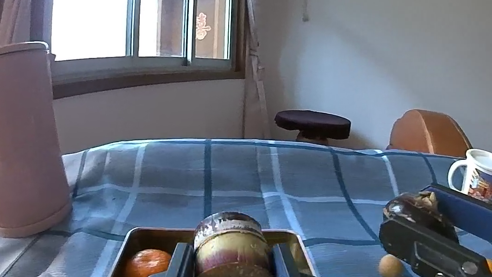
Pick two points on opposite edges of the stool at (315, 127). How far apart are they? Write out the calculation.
Real size ≈ 59.4 cm
Edge pixels: (274, 121), (350, 132)
Size in pixels = sqrt((350 - 274)^2 + (132 - 121)^2) = 77 px
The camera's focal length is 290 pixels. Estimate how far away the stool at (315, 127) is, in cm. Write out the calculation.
Depth = focal length * real size / size in pixels = 290 * 59.4 / 77 = 223.7 cm
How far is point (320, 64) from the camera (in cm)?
236.5
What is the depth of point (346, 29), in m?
2.131
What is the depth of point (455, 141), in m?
1.060
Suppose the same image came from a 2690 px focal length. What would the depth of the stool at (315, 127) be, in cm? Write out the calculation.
Depth = focal length * real size / size in pixels = 2690 * 59.4 / 77 = 2075.1 cm
